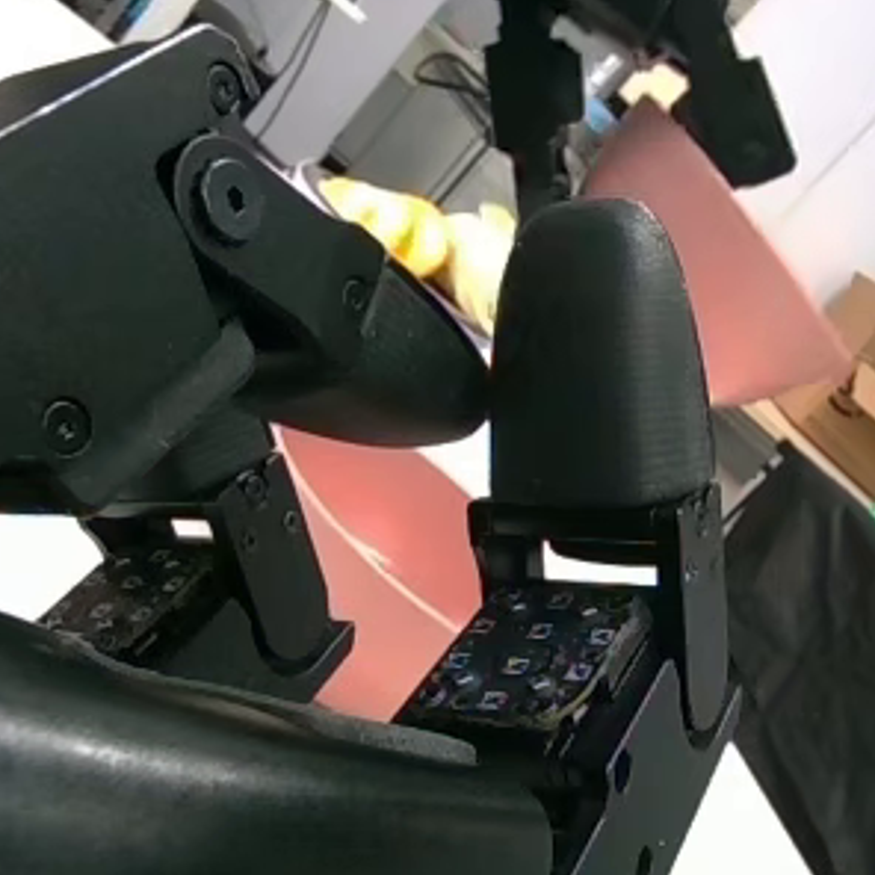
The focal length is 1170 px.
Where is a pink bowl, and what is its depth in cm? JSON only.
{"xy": [767, 341], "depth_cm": 40.5}
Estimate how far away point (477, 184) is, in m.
2.266
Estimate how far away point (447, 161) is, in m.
2.372
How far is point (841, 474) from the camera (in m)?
2.323
